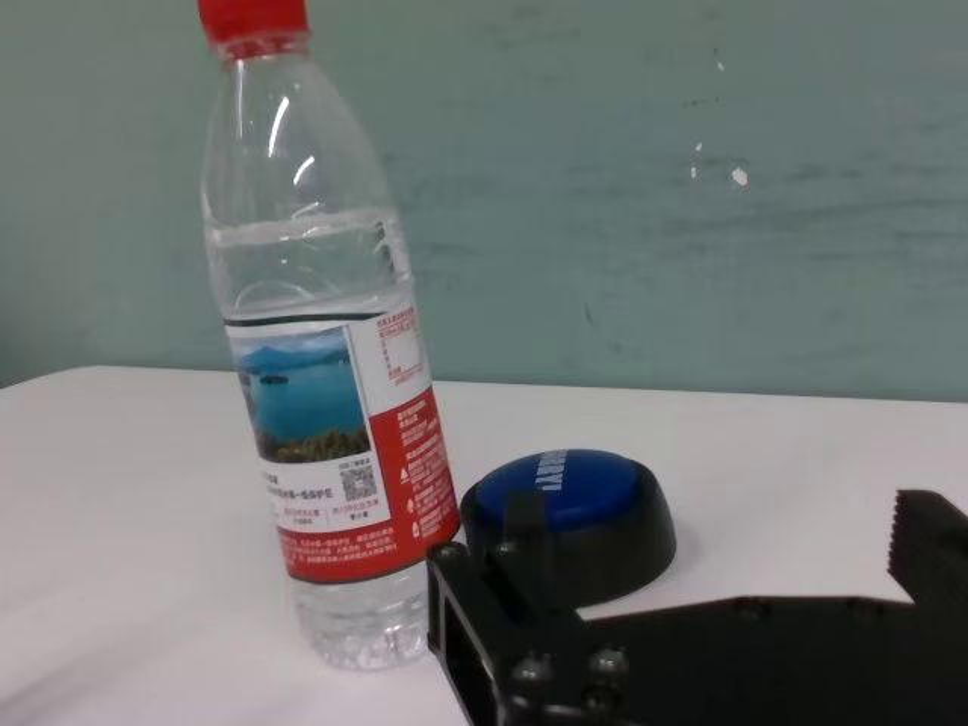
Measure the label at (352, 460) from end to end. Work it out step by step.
True size ≈ 8.5 cm
Edge pixels: (320, 316), (377, 573)
Size in the image = √((377 - 320)² + (573 - 316)²) = 263 px
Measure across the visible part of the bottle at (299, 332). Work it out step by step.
True size ≈ 6.0 cm
Edge pixels: (230, 346), (415, 309)
Size in the image = √((415 - 230)² + (346 - 309)²) = 189 px
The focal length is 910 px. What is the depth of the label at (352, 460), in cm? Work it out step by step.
Depth = focal length · true size / size in the image = 910 · 8.5 / 263 = 29.4 cm
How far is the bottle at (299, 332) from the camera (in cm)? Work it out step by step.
Depth = focal length · true size / size in the image = 910 · 6.0 / 189 = 28.9 cm
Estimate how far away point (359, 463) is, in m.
0.288
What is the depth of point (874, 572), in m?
0.327
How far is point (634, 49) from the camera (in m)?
0.509
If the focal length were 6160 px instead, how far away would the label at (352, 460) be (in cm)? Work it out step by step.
Depth = focal length · true size / size in the image = 6160 · 8.5 / 263 = 199.1 cm
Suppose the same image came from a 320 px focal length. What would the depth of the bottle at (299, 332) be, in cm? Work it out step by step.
Depth = focal length · true size / size in the image = 320 · 6.0 / 189 = 10.2 cm
